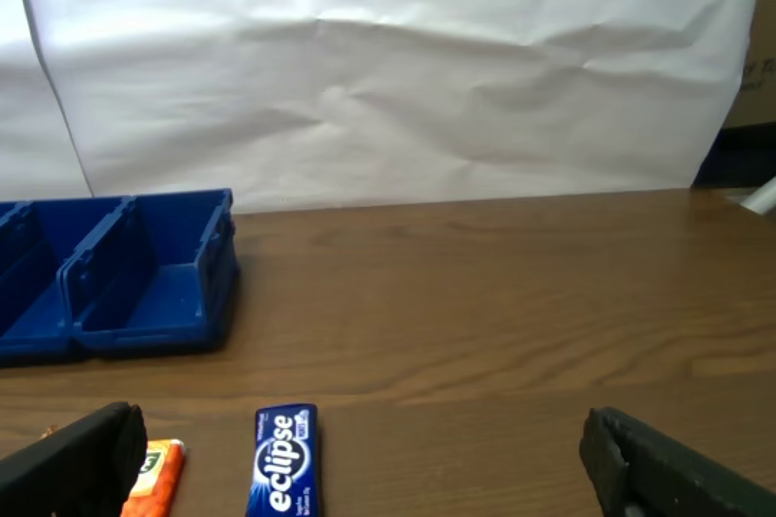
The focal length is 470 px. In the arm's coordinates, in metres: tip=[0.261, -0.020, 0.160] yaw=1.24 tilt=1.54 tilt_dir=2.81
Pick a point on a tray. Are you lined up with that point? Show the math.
Tray: pixel (157, 308)
Where the gripper would land if lowered vertically: below the image
Offset right in the image ≈ -0.204 m
Offset up in the image ≈ 0.275 m
Image right, in the arm's axes = (cos(yaw), sin(yaw)) = (cos(1.24), sin(1.24)) = (0.325, 0.946)
Image up, in the arm's axes = (-sin(yaw), cos(yaw)) = (-0.946, 0.325)
Move = offset right · image right + offset up · image up = -0.204 · (0.325, 0.946) + 0.275 · (-0.946, 0.325) = (-0.326, -0.104) m
Goal = tip + move = (0.261, -0.020) + (-0.326, -0.104) = (-0.065, -0.124) m
Length of the move = √((-0.326)² + (-0.104)²) = 0.342 m
Lined up (within 0.02 m)? 0.342 ≥ 0.02, so no
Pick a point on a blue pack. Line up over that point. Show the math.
Blue pack: pixel (286, 460)
Where the gripper would land if lowered vertically: below the image
Offset right in the image ≈ -0.052 m
Offset up in the image ≈ 0.099 m
Image right, in the arm's axes = (cos(yaw), sin(yaw)) = (cos(1.24), sin(1.24)) = (0.325, 0.946)
Image up, in the arm's axes = (-sin(yaw), cos(yaw)) = (-0.946, 0.325)
Move = offset right · image right + offset up · image up = -0.052 · (0.325, 0.946) + 0.099 · (-0.946, 0.325) = (-0.111, -0.017) m
Goal = tip + move = (0.261, -0.020) + (-0.111, -0.017) = (0.150, -0.037) m
Length of the move = √((-0.111)² + (-0.017)²) = 0.112 m
Lined up before moving (within 0.02 m)? 0.112 ≥ 0.02, so no
